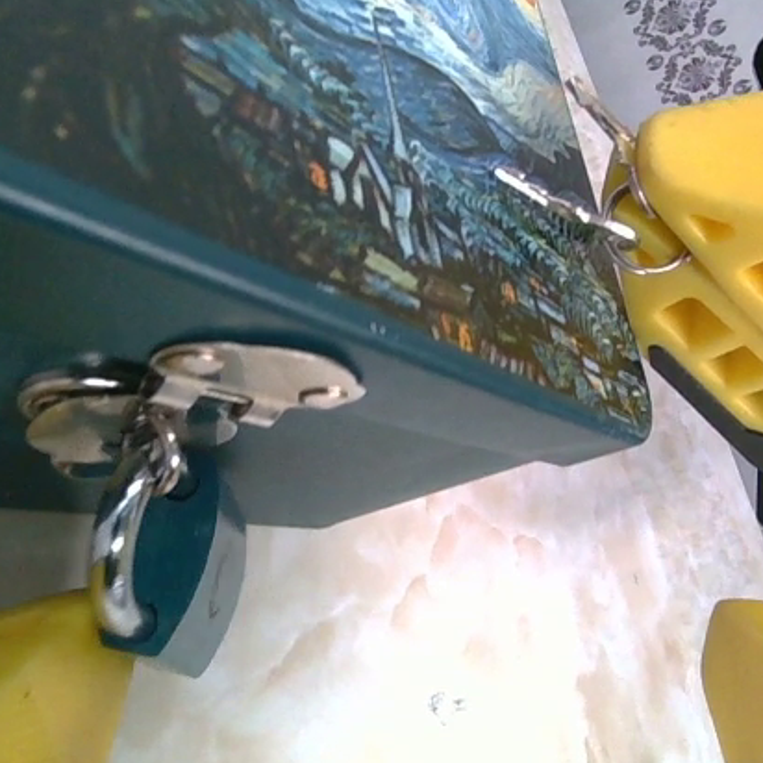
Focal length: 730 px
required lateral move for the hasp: left
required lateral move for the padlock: left
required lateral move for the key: right
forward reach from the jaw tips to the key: 1.8 in
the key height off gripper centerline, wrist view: 1.8 in up
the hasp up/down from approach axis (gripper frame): 1.6 in up
